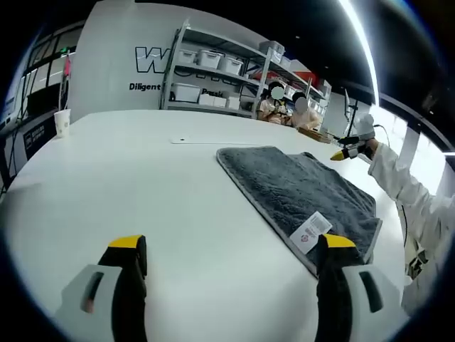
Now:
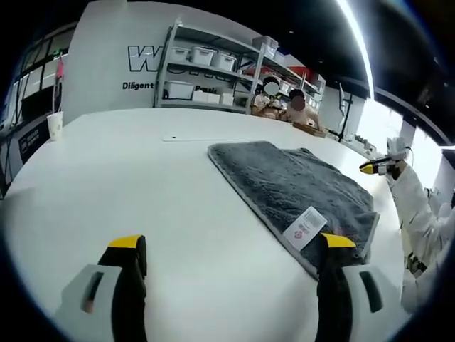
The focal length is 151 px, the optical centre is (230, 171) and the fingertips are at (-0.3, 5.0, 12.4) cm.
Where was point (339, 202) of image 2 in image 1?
[344, 208]
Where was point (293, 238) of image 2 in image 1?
[299, 241]
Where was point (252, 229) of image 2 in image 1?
[258, 232]
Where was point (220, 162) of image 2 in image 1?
[229, 166]
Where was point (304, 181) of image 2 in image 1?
[310, 186]
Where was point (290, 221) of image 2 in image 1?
[297, 225]
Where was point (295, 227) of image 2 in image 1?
[301, 231]
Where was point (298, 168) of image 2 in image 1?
[304, 174]
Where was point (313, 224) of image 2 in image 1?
[319, 229]
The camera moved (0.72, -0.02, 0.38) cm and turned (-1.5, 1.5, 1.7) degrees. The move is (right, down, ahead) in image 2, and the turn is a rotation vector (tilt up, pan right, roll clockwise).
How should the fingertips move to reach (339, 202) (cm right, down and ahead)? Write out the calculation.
Same point in image 1: (344, 208)
Lens distortion: too large to triangulate
Depth by eye: about 21.0 cm
Right of the camera: about 19.2 cm
Down from the camera: about 5.5 cm
Offset = (right, down, depth) - fingertips = (19.2, 5.5, 21.0) - (-0.3, 5.0, 12.4) = (19.5, 0.5, 8.6) cm
Between the fingers? no
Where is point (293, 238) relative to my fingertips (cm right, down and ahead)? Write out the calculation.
Same point in image 1: (299, 241)
Lens distortion: too large to triangulate
Depth by eye: about 14.4 cm
Right of the camera: about 6.9 cm
Down from the camera: about 7.4 cm
Offset = (right, down, depth) - fingertips = (6.9, 7.4, 14.4) - (-0.3, 5.0, 12.4) = (7.2, 2.4, 2.0) cm
Between the fingers? no
